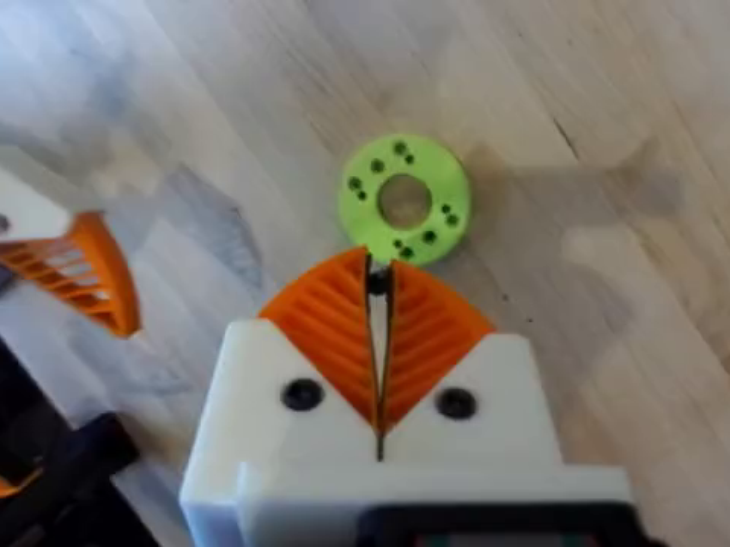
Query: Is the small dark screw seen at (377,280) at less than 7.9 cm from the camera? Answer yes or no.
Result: no
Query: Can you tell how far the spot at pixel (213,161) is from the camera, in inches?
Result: 15.9 in or so.
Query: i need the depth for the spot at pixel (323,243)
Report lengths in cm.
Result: Depth: 40.5 cm.
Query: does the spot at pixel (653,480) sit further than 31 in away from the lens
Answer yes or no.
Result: no
